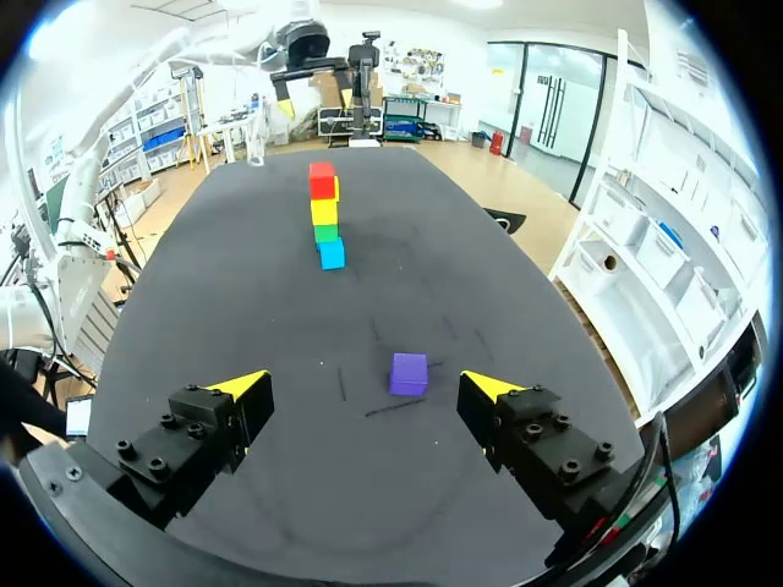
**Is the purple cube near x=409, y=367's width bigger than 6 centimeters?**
no

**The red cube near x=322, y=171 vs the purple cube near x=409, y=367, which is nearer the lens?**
the purple cube

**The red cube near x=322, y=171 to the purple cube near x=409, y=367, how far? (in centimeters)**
about 24.5 centimeters

